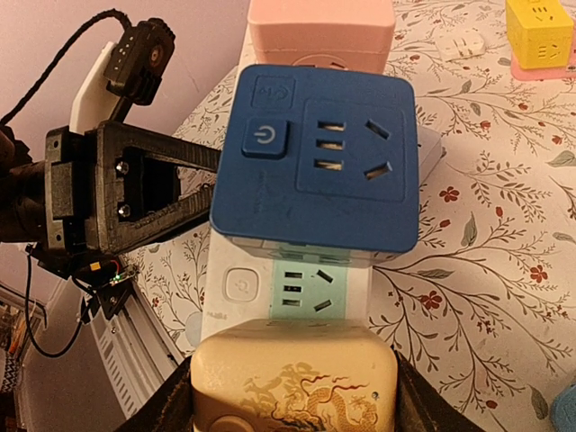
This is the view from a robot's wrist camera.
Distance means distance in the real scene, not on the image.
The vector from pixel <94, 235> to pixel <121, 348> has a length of 310 mm.
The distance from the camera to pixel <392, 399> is 68 mm.
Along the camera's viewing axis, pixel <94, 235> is 130 mm out.
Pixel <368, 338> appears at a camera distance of 75 mm.
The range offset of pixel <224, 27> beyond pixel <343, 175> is 578 mm.
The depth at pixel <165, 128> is 662 mm.
